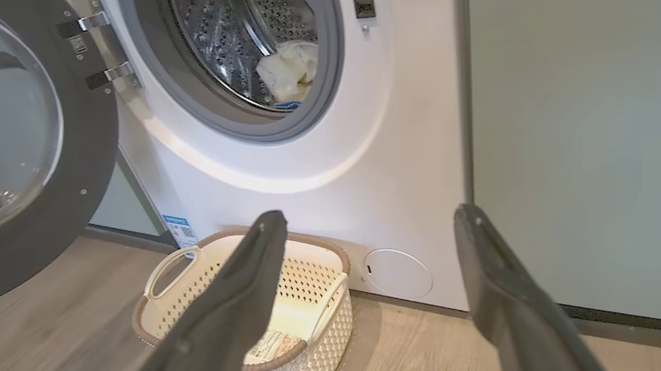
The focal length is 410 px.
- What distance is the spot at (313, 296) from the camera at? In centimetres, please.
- 69.4 cm
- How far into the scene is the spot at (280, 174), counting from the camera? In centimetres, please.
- 61.1 cm
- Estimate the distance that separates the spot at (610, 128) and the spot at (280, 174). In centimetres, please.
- 42.2 cm
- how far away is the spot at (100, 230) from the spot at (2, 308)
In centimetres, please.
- 25.5 cm
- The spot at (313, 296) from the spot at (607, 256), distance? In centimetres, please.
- 44.0 cm
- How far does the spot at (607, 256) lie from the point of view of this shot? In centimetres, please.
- 43.9 cm
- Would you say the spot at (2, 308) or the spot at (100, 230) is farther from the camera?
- the spot at (100, 230)
